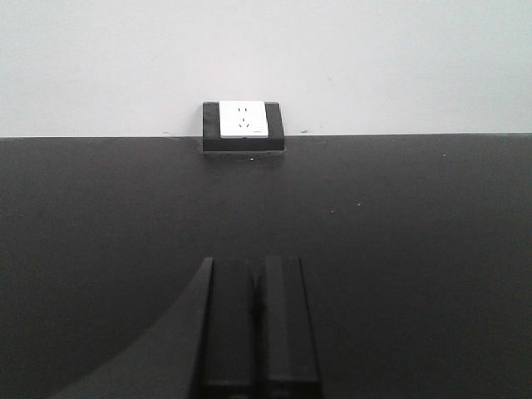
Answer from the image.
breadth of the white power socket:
8.5 cm
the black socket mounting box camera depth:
72.6 cm
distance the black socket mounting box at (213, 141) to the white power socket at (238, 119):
6.6 cm
